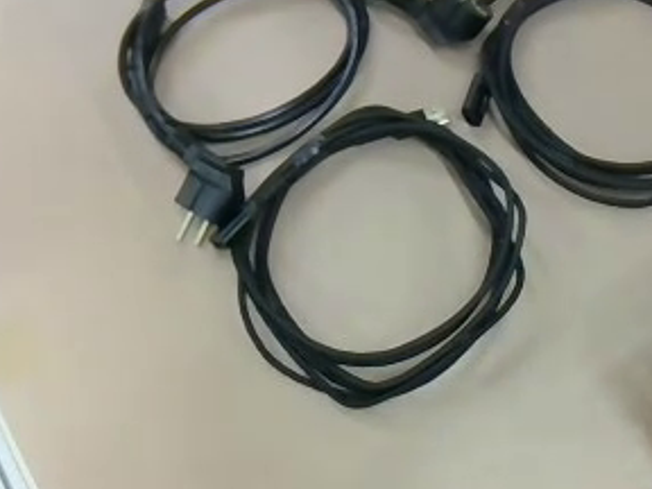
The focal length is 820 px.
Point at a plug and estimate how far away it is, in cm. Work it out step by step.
Pixel: (211, 193)
Endpoints: (178, 192), (240, 205)
Apparent size = sqrt((240 - 178)^2 + (205 - 192)^2) = 63 px
Actual size ≈ 3.6 cm
Depth = focal length * actual size / apparent size = 820 * 3.6 / 63 = 46.9 cm
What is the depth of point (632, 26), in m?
0.512
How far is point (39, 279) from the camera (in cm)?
47.1
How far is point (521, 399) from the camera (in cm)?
43.3
